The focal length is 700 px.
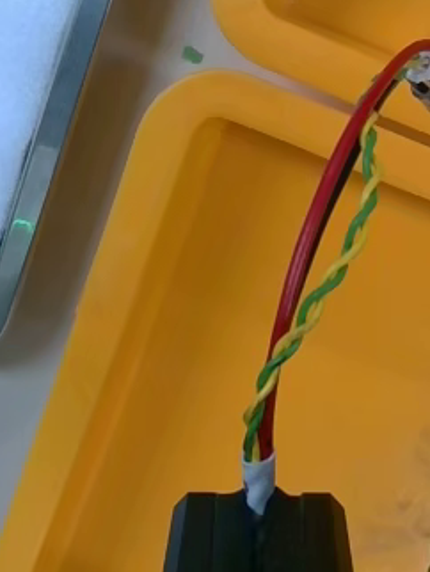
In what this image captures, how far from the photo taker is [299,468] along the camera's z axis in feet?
1.04

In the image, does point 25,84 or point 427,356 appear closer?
point 25,84

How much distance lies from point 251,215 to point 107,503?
0.15 m

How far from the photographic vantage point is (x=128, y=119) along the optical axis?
0.28m

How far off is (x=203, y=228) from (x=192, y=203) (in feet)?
0.04

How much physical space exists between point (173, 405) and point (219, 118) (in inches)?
5.88

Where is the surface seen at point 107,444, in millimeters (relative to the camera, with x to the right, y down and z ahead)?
(-47, 69, 328)

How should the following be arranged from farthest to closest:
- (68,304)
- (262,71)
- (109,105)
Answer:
(68,304), (109,105), (262,71)

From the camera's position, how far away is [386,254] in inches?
11.05

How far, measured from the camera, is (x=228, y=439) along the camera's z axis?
319mm

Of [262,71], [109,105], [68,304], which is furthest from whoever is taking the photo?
[68,304]

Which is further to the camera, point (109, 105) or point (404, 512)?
point (404, 512)

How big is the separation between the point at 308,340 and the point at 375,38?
4.95 inches

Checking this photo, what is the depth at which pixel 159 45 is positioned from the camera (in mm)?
268

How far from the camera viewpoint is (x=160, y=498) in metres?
0.33

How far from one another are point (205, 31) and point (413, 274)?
0.419 feet

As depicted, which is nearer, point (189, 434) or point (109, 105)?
point (109, 105)

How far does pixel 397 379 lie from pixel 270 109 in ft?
0.47

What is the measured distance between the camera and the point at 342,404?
12.02 inches

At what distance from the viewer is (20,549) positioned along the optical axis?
27.0cm

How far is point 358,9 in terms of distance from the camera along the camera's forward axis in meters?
0.25

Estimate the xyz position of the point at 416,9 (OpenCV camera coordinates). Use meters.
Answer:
(0.075, -0.102, 0.245)

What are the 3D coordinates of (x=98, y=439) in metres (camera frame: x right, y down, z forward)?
(-0.050, 0.066, 0.324)
